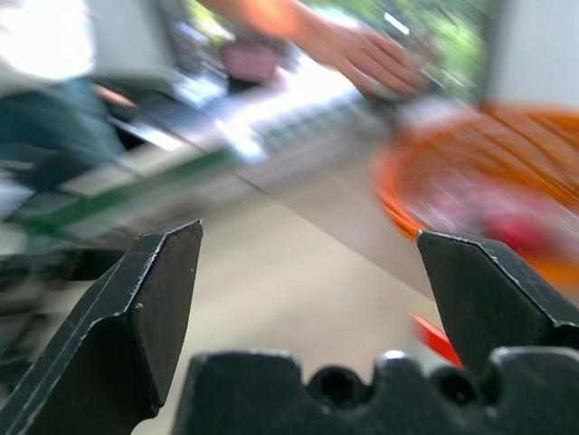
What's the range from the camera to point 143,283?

Roughly 6.4 cm

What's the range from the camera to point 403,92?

Roughly 47.0 cm

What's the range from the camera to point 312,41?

Roughly 49.4 cm

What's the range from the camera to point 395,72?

Roughly 46.5 cm

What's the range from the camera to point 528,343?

Roughly 6.3 cm

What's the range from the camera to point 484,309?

Roughly 7.5 cm

